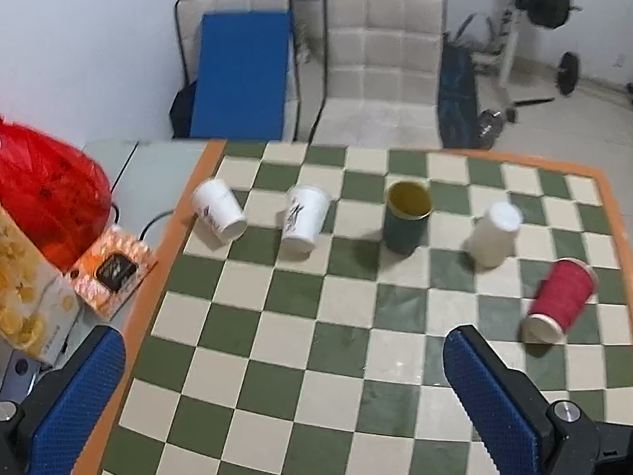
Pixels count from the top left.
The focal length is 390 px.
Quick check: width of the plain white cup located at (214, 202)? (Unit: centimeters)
A grasp on the plain white cup located at (214, 202) requires a jaw opening of about 6 cm.
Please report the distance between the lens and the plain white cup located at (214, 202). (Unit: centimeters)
In this image, the depth of the plain white cup located at (214, 202) is roughly 62 cm.
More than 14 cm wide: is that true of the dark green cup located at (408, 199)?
no
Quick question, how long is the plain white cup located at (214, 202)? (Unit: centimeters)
At its longest, the plain white cup located at (214, 202) measures roughly 10 cm.
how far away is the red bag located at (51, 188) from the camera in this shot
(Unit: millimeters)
The red bag located at (51, 188) appears at a camera distance of 570 mm.
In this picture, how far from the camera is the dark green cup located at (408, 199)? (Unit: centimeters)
The dark green cup located at (408, 199) lies at roughly 56 cm from the camera.
